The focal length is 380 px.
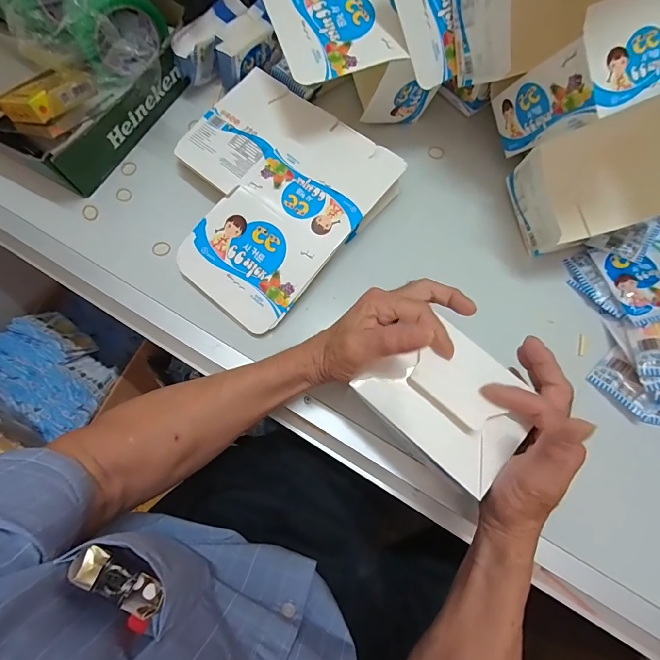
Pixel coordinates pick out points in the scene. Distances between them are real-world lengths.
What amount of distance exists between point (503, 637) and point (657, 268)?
40.6cm

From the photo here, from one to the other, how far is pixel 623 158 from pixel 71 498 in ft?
2.040

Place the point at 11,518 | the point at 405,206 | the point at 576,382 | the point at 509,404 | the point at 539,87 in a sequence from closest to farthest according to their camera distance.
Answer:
the point at 11,518 → the point at 509,404 → the point at 539,87 → the point at 576,382 → the point at 405,206

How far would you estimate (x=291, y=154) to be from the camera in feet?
1.479

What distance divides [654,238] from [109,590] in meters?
0.606

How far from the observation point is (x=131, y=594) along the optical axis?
0.706 ft

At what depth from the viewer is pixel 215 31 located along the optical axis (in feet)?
1.573

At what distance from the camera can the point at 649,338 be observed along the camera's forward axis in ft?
1.292

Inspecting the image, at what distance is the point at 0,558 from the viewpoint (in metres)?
0.194

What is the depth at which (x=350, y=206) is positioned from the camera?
43.1cm

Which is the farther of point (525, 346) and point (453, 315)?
point (453, 315)

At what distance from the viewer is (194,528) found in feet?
1.214

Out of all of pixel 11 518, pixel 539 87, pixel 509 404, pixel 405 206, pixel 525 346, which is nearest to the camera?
pixel 11 518

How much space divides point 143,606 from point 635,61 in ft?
1.804

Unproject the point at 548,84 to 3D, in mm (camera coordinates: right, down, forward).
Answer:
(210, -236, 365)

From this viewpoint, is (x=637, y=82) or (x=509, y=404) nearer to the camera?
(x=509, y=404)

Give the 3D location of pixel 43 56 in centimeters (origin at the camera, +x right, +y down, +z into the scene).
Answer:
(-33.2, -31.7, 43.9)

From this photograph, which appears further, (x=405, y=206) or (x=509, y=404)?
(x=405, y=206)

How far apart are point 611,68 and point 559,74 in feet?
0.130

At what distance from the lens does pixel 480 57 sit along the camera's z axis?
15.14 inches

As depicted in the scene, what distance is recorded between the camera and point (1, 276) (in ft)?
3.025

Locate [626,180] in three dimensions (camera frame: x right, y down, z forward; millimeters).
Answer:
(336, -169, 429)

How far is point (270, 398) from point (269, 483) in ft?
0.776
